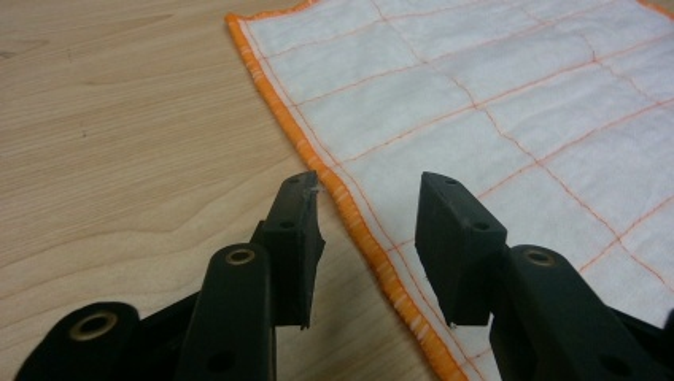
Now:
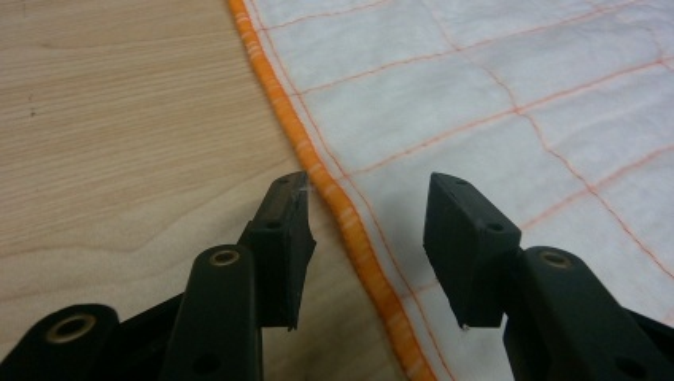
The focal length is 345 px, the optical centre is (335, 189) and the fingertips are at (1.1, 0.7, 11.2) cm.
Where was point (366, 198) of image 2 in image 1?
[354, 178]
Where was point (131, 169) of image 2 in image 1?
[165, 171]
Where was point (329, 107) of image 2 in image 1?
[321, 113]
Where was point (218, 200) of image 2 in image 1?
[236, 190]
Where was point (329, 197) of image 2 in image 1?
[325, 179]
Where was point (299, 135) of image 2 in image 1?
[298, 136]
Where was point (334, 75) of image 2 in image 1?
[324, 89]
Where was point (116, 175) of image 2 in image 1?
[154, 176]
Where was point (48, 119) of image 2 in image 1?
[97, 138]
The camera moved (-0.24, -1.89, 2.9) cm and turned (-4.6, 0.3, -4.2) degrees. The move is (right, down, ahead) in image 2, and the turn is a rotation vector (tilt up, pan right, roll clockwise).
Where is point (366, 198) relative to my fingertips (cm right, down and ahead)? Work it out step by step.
In image 1: (354, 178)
Lens distortion: small
Corrected for the turn = (354, 178) rotated by (4.6, -0.3, 4.2) degrees = (354, 152)
Disparity in y = 152 − 198 = -46 px
Pixels from centre = 152 − 189 = -37 px
Depth = (focal length × move down − pixels from centre × move ahead) ÷ disparity = (345 × (-1.89) − (-37) × 2.9) ÷ (-46) = (-652.05 − (-107.3)) ÷ (-46) = -544.75 ÷ (-46) = 11.8 cm
Right of the camera = (x − centre x) × depth ÷ focal length = (366 − 335) × 11.8 ÷ 345 = 1.1 cm
Down from the camera = (y − centre y) × depth ÷ focal length = (198 − 189) × 11.8 ÷ 345 = 0.3 cm
Offset = (right, down, depth) − fingertips = (1.1, 0.3, 11.8) − (1.1, 0.7, 11.2) = (0.0, -0.4, 0.6) cm
Between the fingers? maybe
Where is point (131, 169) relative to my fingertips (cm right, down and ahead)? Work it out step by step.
In image 1: (165, 171)
Lens distortion: small
Corrected for the turn = (165, 171) rotated by (4.6, -0.3, 4.2) degrees = (164, 130)
Disparity in y = 130 − 169 = -39 px
Pixels from centre = 130 − 189 = -59 px
Depth = (focal length × move down − pixels from centre × move ahead) ÷ disparity = (345 × (-1.89) − (-59) × 2.9) ÷ (-39) = (-652.05 − (-171.1)) ÷ (-39) = -480.95 ÷ (-39) = 12.3 cm
Right of the camera = (x − centre x) × depth ÷ focal length = (131 − 335) × 12.3 ÷ 345 = -7.3 cm
Down from the camera = (y − centre y) × depth ÷ focal length = (169 − 189) × 12.3 ÷ 345 = -0.7 cm
Offset = (right, down, depth) − fingertips = (-7.3, -0.7, 12.3) − (1.1, 0.7, 11.2) = (-8.4, -1.4, 1.1) cm
Between the fingers? no
